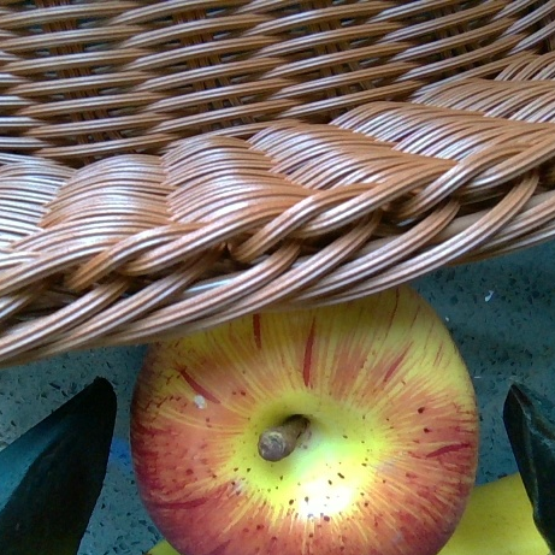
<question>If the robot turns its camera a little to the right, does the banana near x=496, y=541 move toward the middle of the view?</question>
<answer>yes</answer>
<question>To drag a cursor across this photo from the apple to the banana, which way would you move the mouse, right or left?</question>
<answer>right</answer>
